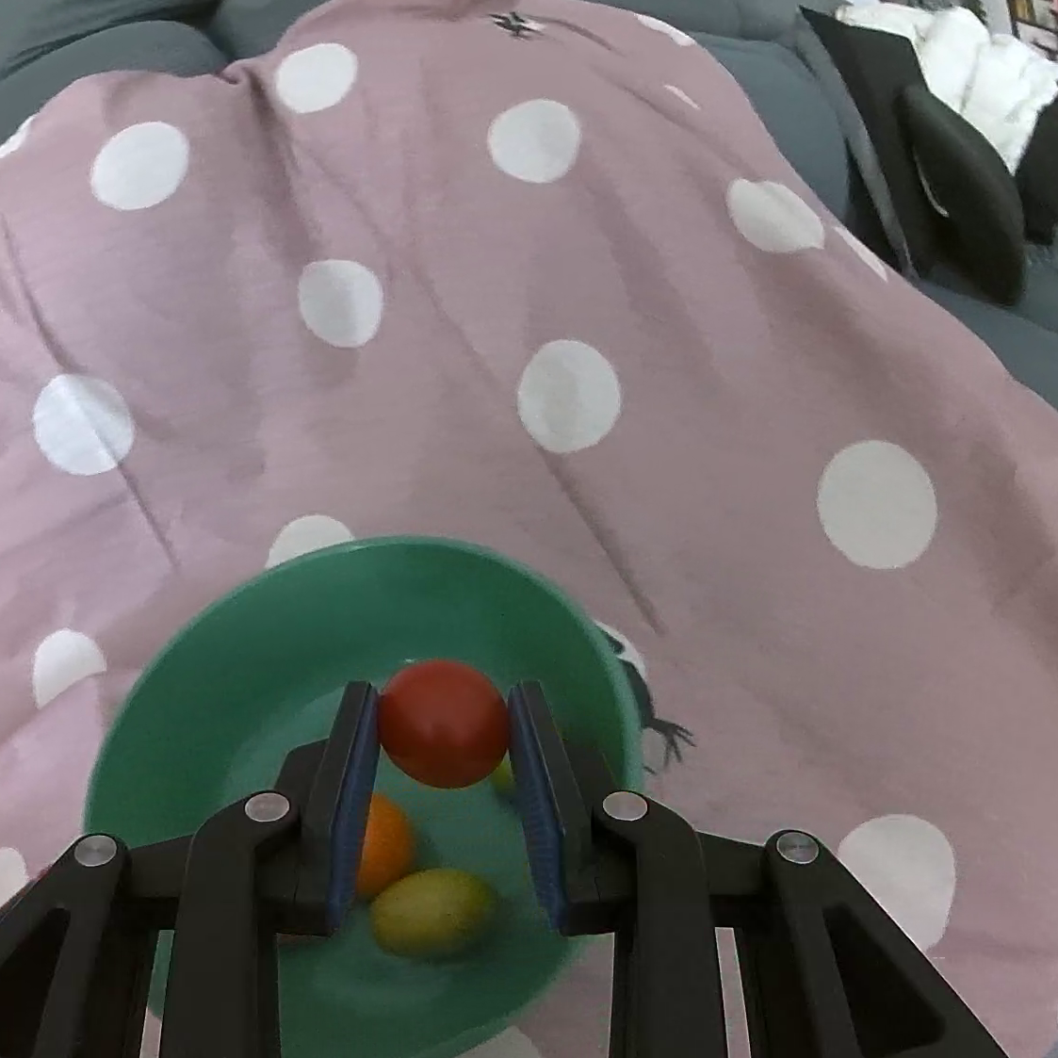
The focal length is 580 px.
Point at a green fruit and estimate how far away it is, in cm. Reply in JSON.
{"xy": [434, 912], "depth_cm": 16.8}
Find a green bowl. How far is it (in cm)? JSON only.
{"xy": [251, 682], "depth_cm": 25.9}
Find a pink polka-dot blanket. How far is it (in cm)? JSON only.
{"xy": [471, 265], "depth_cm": 35.3}
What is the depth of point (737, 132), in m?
0.300
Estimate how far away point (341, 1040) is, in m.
0.144
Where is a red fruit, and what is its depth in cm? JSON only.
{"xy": [445, 720], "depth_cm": 11.4}
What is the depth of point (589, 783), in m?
0.087
